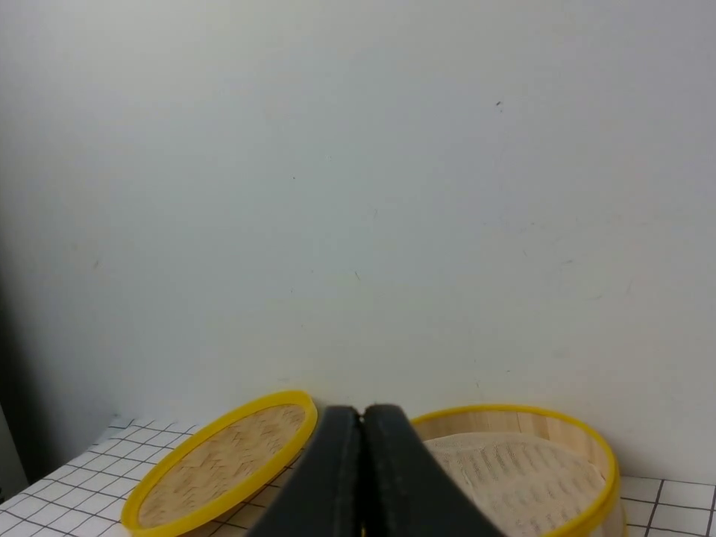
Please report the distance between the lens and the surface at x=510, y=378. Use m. 0.724 m
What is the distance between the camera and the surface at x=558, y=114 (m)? 0.612 m
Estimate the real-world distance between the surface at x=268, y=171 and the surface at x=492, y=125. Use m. 0.280 m
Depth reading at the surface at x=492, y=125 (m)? 0.645 m
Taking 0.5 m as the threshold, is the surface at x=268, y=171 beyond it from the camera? yes
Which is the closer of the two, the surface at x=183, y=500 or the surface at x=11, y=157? the surface at x=183, y=500
